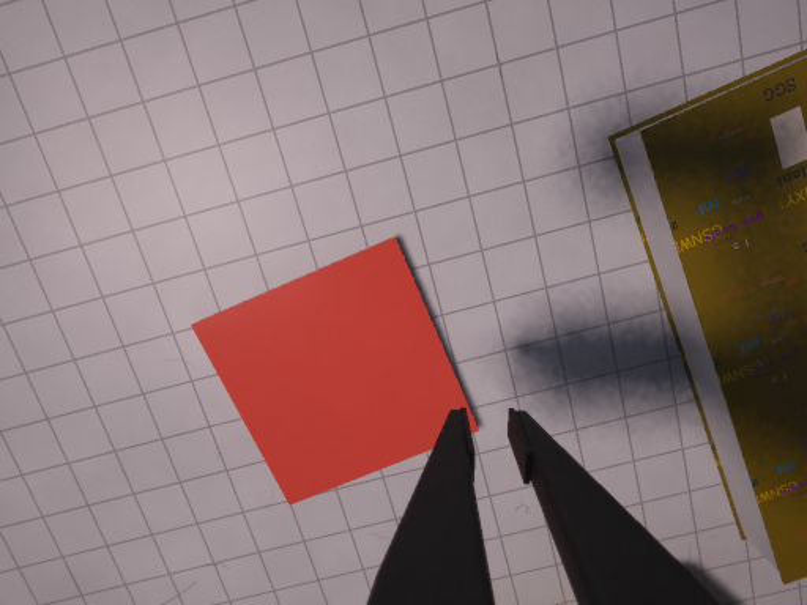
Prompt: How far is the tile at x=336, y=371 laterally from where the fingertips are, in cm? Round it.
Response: Looks like 5 cm left.

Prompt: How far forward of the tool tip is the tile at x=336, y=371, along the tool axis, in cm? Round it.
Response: Around 6 cm forward.

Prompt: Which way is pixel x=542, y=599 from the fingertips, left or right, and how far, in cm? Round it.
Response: Around 4 cm right.

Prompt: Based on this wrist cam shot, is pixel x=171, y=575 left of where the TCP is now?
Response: yes

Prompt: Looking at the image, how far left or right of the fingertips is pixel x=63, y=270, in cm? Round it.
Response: Probably 16 cm left.

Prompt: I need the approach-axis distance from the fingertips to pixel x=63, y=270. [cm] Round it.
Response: Around 6 cm to go.

